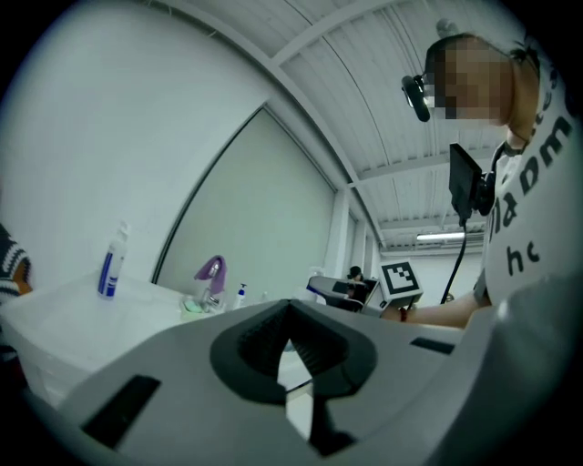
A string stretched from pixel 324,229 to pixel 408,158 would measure 1.63 metres.
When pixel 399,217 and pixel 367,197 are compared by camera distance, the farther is pixel 399,217.
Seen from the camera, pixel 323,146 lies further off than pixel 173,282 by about 0.96 metres.
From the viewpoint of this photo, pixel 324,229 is 1.79 metres away.
